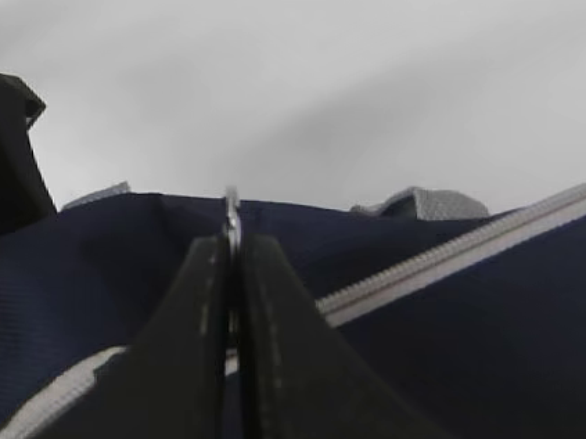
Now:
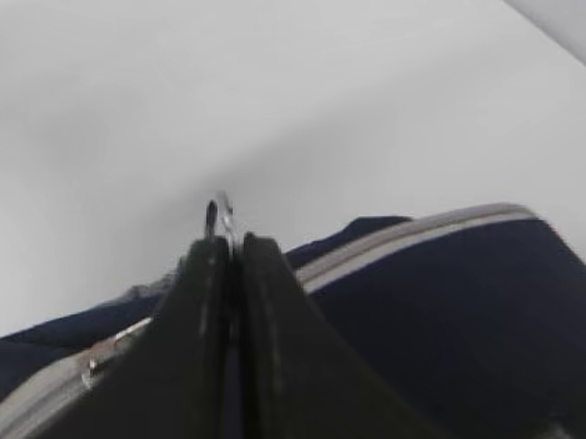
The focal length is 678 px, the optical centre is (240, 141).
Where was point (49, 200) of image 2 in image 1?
[136, 145]
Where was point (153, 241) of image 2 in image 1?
[236, 194]
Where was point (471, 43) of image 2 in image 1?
[580, 15]
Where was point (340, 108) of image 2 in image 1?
[433, 75]
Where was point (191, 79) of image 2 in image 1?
[281, 36]
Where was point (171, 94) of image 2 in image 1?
[259, 50]
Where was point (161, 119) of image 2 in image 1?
[249, 74]
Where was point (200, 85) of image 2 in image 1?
[289, 42]
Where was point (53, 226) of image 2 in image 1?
[139, 171]
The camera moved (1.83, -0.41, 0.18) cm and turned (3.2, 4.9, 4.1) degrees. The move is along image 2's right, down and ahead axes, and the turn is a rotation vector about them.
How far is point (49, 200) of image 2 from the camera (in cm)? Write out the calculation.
Match in image 1: (136, 145)
Lens distortion: small
With the camera's turn undone = (136, 145) rotated by (-3.2, -4.9, -4.1) degrees = (77, 193)
Shift in x = 77 − 49 = 28 px
Pixels from centre = 77 − 240 = -163 px
Depth = (focal length × move right − pixels from centre × move ahead) ÷ shift = (678 × 1.83 − (-163) × 0.18) ÷ 28 = (1240.74 − (-29.34)) ÷ 28 = 1270.08 ÷ 28 = 45.4 cm
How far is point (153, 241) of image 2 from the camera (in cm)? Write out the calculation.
Match in image 1: (236, 194)
Lens distortion: small
With the camera's turn undone = (236, 194) rotated by (-3.2, -4.9, -4.1) degrees = (183, 235)
Shift in x = 183 − 153 = 30 px
Pixels from centre = 183 − 240 = -57 px
Depth = (focal length × move right − pixels from centre × move ahead) ÷ shift = (678 × 1.83 − (-57) × 0.18) ÷ 30 = (1240.74 − (-10.26)) ÷ 30 = 1251 ÷ 30 = 41.7 cm
